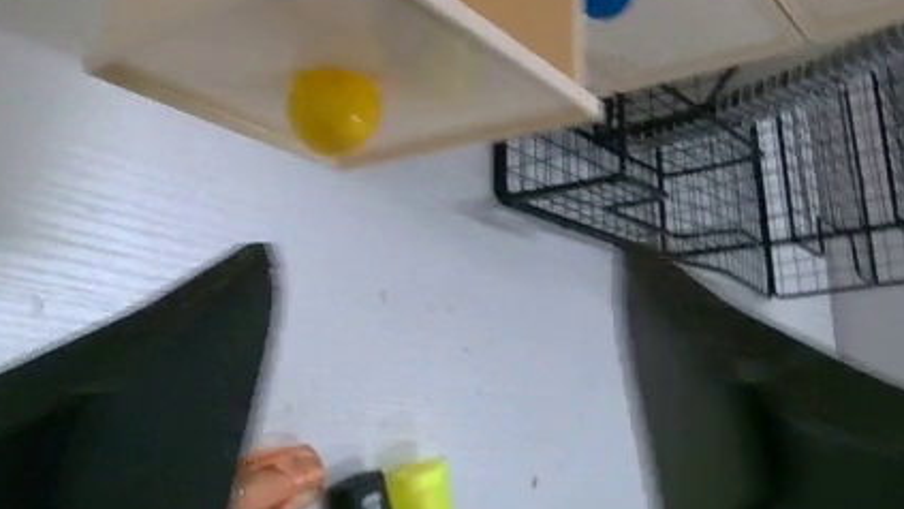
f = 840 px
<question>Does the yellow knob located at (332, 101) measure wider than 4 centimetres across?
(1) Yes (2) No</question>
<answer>2</answer>
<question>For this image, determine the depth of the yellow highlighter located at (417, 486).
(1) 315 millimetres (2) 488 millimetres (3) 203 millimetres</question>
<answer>1</answer>
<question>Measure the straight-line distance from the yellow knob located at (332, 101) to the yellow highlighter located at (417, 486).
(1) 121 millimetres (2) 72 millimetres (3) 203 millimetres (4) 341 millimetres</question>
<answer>3</answer>
